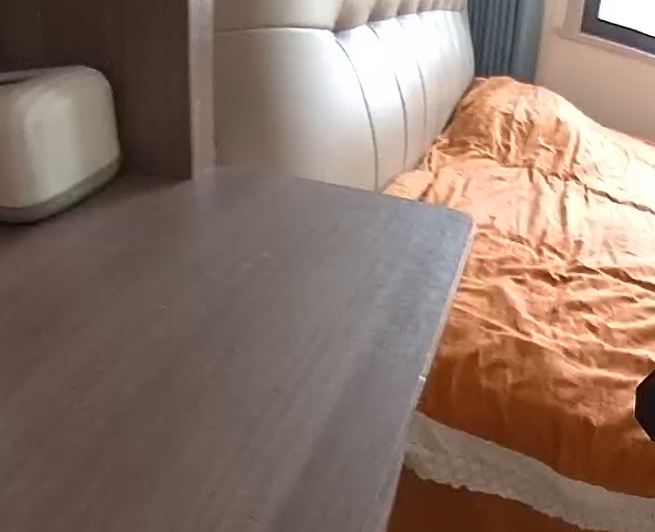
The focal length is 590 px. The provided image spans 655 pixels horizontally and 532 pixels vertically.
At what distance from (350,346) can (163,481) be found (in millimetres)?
108

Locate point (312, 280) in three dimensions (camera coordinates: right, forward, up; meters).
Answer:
(-0.008, 0.313, -0.008)

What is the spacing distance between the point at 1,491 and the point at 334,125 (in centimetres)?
64.7

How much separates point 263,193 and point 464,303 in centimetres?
46.0

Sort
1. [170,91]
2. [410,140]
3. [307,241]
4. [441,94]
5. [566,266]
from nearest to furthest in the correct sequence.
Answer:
[307,241]
[170,91]
[566,266]
[410,140]
[441,94]

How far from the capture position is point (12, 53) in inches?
16.90

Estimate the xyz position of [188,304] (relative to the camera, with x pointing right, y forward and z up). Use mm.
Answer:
(-69, 285, -18)

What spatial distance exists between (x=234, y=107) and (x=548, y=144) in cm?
109.3

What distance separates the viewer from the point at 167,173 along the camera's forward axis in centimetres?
43.8

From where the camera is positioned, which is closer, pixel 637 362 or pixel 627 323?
pixel 637 362

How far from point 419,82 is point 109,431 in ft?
3.554

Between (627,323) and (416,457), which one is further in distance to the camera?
(627,323)

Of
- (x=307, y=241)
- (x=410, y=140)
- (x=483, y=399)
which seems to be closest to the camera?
(x=307, y=241)

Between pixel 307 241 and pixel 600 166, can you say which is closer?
pixel 307 241

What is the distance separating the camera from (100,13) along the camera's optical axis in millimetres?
392

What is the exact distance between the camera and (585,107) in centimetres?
220.0

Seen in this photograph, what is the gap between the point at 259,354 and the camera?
25.3cm

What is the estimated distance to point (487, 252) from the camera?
3.090 feet

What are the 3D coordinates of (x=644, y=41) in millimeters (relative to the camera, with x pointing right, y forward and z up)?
(1271, 2056, 1015)

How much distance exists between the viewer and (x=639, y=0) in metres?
2.007

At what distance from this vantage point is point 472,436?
67.9 centimetres

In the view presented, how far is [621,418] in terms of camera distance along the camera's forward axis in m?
0.649

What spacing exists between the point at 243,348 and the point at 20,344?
0.110 m
